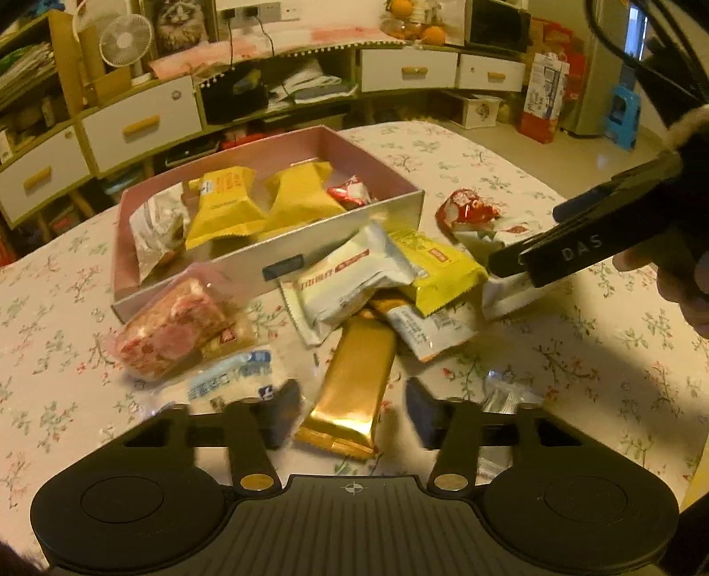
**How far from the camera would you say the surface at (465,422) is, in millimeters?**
The camera is 84 millimeters from the surface at (465,422).

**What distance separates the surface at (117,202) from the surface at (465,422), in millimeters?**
Roughly 1192 millimeters.

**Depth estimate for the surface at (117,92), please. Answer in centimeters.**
Around 61 centimeters.

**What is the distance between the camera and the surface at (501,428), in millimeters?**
82 millimeters, roughly.

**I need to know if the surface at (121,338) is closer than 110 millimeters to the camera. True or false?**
False.

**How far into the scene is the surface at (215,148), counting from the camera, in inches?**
Depth: 36 inches.

